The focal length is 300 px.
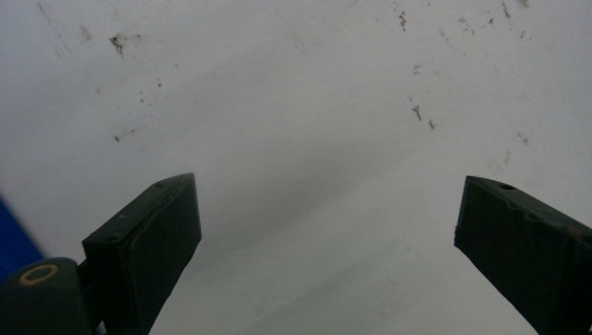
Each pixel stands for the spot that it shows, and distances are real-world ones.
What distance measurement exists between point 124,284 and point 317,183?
4.01 inches

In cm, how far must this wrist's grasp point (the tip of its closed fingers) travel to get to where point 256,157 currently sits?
4.6

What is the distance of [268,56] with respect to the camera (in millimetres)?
143

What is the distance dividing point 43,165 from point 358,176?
5.81 inches

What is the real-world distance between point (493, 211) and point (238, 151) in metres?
0.106

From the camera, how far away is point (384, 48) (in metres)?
0.147

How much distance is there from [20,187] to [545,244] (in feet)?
0.638

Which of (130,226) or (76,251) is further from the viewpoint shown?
(76,251)

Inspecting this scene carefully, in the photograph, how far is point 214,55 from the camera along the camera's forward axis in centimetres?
14.0

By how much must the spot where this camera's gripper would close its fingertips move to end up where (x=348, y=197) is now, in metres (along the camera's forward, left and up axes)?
(0.039, -0.017, -0.007)

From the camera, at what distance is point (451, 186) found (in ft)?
0.516

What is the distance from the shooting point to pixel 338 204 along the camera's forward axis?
15.2 centimetres

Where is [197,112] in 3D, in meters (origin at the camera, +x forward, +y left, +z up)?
(0.142, 0.046, 0.026)

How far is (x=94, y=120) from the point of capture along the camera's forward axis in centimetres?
13.8

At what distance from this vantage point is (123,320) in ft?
0.205

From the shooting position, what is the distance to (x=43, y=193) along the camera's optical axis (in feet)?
0.456

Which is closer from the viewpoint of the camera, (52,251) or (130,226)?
(130,226)

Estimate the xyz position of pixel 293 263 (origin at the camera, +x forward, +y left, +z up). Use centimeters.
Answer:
(15.3, 0.1, -4.8)

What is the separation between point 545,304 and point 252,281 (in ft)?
0.390

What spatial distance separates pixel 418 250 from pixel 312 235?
2.26 inches

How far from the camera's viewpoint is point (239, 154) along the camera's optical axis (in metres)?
0.146

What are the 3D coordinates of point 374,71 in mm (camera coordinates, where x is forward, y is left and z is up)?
(148, -38, 47)

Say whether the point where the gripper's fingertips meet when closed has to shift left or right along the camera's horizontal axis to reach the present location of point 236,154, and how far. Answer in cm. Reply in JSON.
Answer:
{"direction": "left", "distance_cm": 3.8}

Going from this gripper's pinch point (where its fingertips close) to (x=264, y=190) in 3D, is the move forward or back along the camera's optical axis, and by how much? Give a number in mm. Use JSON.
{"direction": "forward", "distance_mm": 35}
